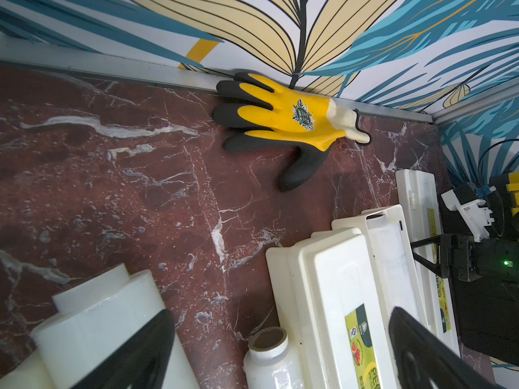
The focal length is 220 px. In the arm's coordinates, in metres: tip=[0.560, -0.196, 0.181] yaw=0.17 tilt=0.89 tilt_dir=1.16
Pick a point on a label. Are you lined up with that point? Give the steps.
Label: at (362, 350)
Where the gripper would land if lowered vertically: (195, 279)
Gap right in the image ≈ 0.135 m
Gap up in the image ≈ -0.059 m
Image right, in the arm's axes = (cos(yaw), sin(yaw)) = (cos(0.17), sin(0.17)) = (0.986, 0.169)
Image up, in the arm's axes = (-sin(yaw), cos(yaw)) = (-0.169, 0.986)
Move = gap right · image right + gap up · image up = 0.135 · (0.986, 0.169) + (-0.059) · (-0.169, 0.986) = (0.143, -0.035) m
Target = tip + move = (0.560, -0.196) + (0.143, -0.035) = (0.703, -0.231) m
Length of the move = √(0.143² + (-0.035)²) = 0.147 m
Lined up (within 0.02 m)? 0.147 ≥ 0.02, so no
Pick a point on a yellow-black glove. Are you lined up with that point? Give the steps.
Yellow-black glove: at (289, 118)
Where the gripper would land if lowered vertically: (195, 279)
Gap right in the image ≈ 0.095 m
Gap up in the image ≈ 0.187 m
Image right, in the arm's axes = (cos(yaw), sin(yaw)) = (cos(0.17), sin(0.17)) = (0.986, 0.169)
Image up, in the arm's axes = (-sin(yaw), cos(yaw)) = (-0.169, 0.986)
Move = gap right · image right + gap up · image up = 0.095 · (0.986, 0.169) + 0.187 · (-0.169, 0.986) = (0.062, 0.200) m
Target = tip + move = (0.560, -0.196) + (0.062, 0.200) = (0.622, 0.004) m
Length of the move = √(0.062² + 0.200²) = 0.209 m
Lined up (within 0.02 m)? 0.209 ≥ 0.02, so no
